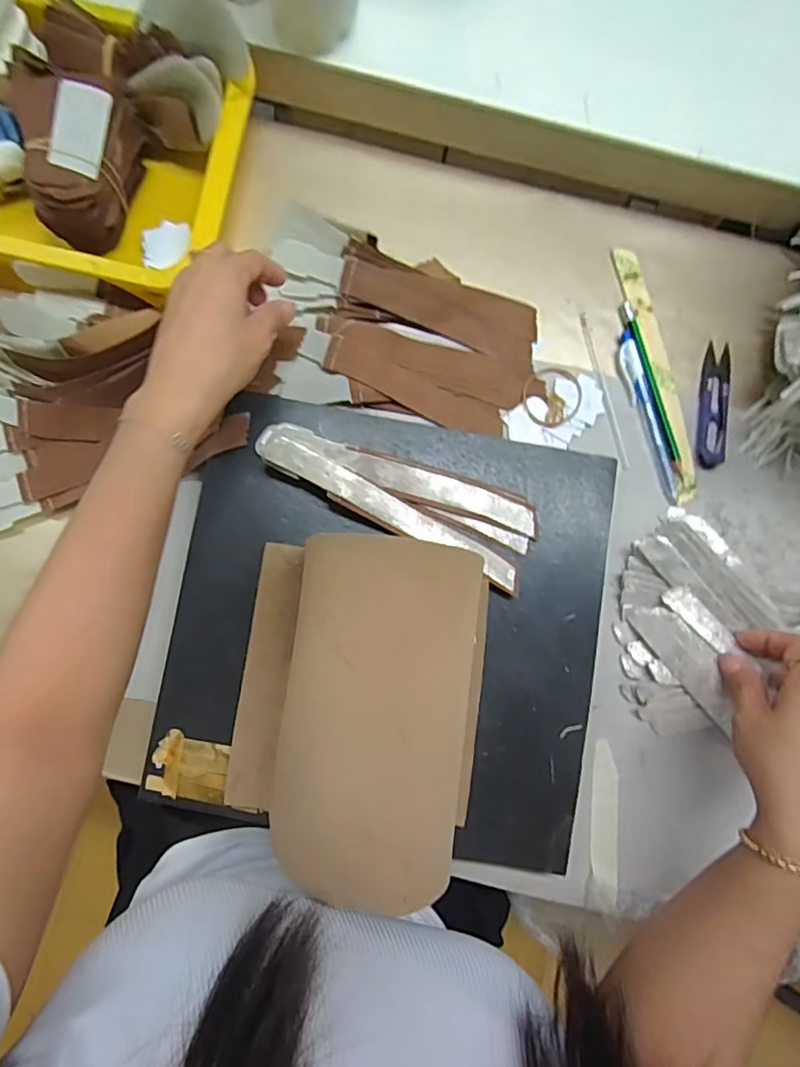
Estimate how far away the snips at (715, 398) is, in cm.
42.3
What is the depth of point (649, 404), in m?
0.417
